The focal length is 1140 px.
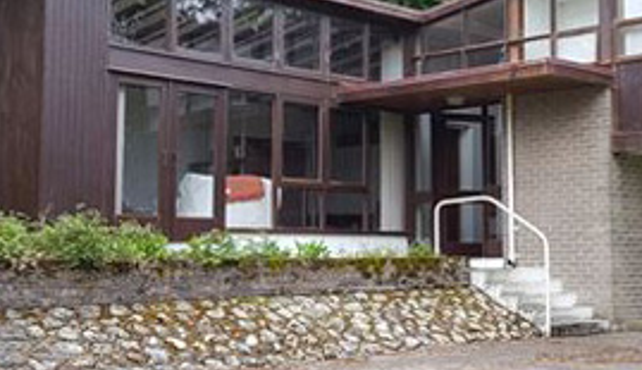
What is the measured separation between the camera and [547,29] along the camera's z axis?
47.4 ft

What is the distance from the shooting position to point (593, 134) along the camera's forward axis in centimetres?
1338

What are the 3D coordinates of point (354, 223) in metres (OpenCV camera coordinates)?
(0.45, 0.51, 15.29)

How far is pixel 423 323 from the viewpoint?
11.7m

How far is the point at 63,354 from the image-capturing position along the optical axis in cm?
905

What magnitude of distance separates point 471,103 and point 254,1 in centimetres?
322

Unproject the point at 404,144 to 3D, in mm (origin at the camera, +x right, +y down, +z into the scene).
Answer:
(1173, -568, 15922)

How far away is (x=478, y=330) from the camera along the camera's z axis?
12.0 meters

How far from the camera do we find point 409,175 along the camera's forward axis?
15910 millimetres

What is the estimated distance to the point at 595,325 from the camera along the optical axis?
12915 millimetres

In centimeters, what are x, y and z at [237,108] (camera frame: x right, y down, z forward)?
(-102, -94, 1408)

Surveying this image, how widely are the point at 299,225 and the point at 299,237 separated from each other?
266 mm

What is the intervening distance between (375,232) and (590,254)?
10.8 ft

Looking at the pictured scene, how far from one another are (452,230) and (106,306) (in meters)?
7.00

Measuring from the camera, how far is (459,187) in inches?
624

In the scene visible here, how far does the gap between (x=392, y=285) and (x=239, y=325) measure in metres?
2.42

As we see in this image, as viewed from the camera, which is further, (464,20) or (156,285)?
(464,20)

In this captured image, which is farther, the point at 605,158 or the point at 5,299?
the point at 605,158

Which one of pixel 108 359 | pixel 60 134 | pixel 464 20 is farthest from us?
pixel 464 20

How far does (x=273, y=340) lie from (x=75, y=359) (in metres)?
1.86

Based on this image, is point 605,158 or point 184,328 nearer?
point 184,328

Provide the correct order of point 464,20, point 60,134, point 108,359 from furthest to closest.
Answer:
point 464,20 > point 60,134 > point 108,359

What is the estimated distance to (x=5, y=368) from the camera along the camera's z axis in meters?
8.71
